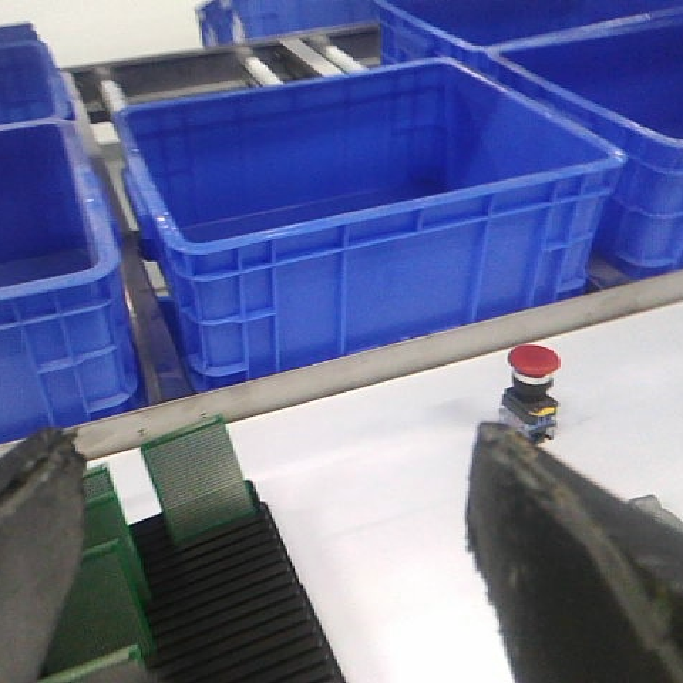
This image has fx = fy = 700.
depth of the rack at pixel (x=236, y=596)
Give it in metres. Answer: Maybe 0.431 metres.
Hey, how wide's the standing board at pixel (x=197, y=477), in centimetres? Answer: 5.8 centimetres
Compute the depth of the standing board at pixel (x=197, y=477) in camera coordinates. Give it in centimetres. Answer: It's roughly 47.3 centimetres from the lens.
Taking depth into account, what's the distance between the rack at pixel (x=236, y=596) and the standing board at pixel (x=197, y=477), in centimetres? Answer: About 8.1 centimetres, straight-line.
